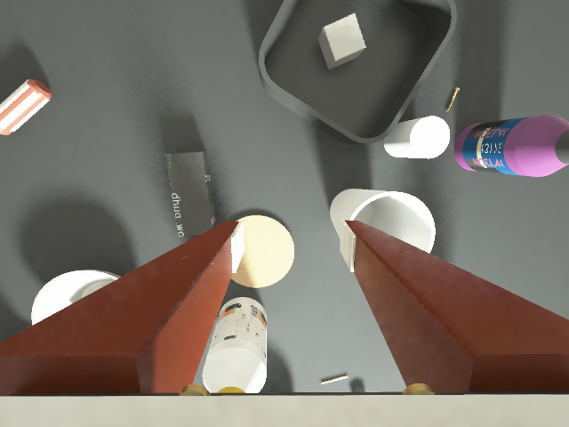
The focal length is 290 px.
In the gripper's frame of reference, is the tray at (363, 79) up or down from the jaws' axis, and how much?
Answer:
118 mm up
Is the cup at a distance of less than 100 mm from the tips of the gripper fingers?
Answer:
no
For this frame, decide whether the end effector is aligned with the coaster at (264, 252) to within 40 mm.
Answer:
no
Starting from the current fingertip position, how should the arm move in the gripper frame to reach the block at (341, 41)?
Answer:
51 mm right, then 145 mm up, then 160 mm forward
How should the TCP move vertically in its camera image, up or down, to point straight at the bottle at (237, 349)?
Answer:
down
Can you confirm the jaws are lined up with the box at (191, 192) to within 51 mm?
Answer:
no
